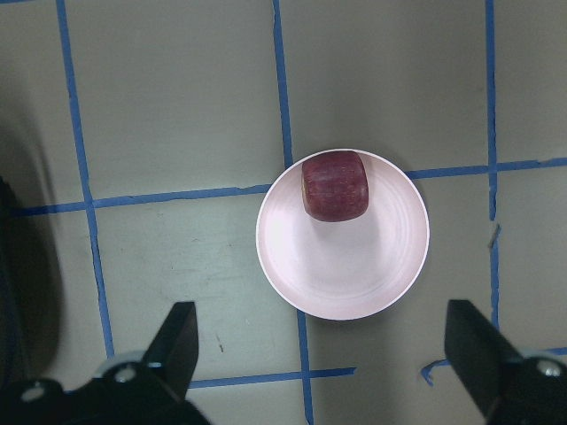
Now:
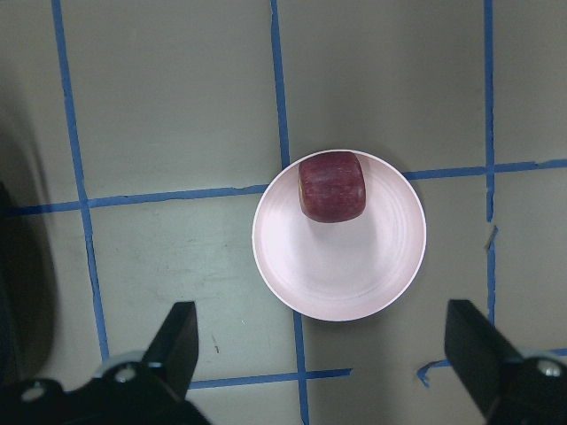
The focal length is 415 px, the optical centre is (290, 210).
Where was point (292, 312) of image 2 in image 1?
[296, 312]
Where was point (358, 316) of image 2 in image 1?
[361, 315]
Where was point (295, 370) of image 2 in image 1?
[299, 369]
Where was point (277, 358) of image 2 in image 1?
[281, 357]
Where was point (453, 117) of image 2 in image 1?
[455, 116]
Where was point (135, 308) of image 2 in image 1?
[139, 308]
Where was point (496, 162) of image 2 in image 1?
[498, 161]
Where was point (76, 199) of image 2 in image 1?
[81, 200]
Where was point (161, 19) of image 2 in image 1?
[165, 20]
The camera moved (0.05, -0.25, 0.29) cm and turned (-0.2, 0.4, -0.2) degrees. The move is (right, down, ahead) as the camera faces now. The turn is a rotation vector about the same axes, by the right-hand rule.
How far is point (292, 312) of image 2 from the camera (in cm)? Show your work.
In image 1: (296, 312)
Lens distortion: small
Without the rotation = (296, 312) rotated by (0.2, -0.4, 0.2) degrees = (293, 310)
Parallax in y = 310 - 312 = -2 px, too small to triangulate
Depth ≈ 50.8 cm
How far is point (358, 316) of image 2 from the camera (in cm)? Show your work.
In image 1: (361, 315)
Lens distortion: small
Without the rotation = (361, 315) rotated by (0.2, -0.4, 0.2) degrees = (358, 314)
Parallax in y = 314 - 316 = -2 px, too small to triangulate
Depth ≈ 48.9 cm
